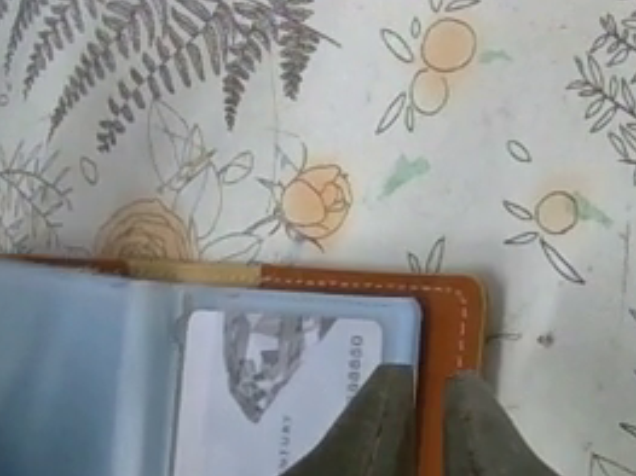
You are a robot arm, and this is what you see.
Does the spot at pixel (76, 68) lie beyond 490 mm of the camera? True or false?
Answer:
False.
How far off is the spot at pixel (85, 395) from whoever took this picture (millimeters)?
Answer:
Roughly 258 mm.
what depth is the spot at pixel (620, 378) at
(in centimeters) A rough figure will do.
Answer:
Roughly 18 cm.
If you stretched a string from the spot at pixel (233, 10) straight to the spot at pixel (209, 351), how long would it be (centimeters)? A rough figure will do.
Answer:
Roughly 8 cm.
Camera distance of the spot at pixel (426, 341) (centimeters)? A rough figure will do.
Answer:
Roughly 19 cm.
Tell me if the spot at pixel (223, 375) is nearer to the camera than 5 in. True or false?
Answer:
False.
